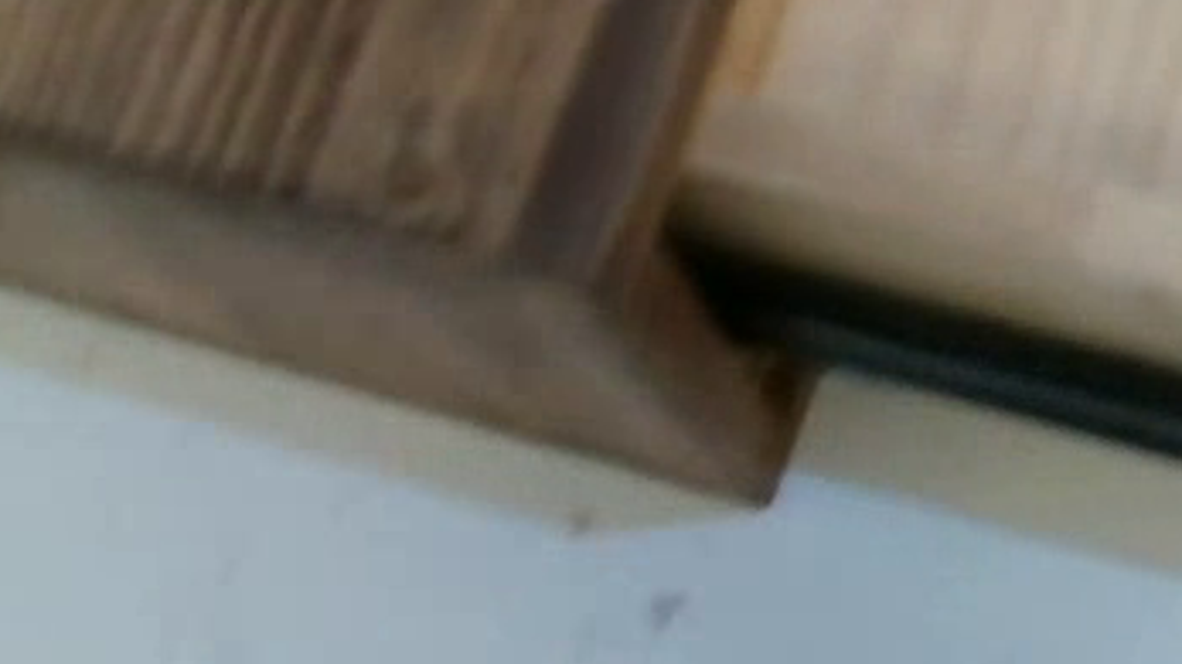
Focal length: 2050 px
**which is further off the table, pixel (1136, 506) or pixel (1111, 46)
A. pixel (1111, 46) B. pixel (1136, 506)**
A

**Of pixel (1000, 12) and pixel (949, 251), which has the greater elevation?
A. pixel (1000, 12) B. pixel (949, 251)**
B

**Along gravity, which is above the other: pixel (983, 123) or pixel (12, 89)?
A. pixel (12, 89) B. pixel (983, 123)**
A

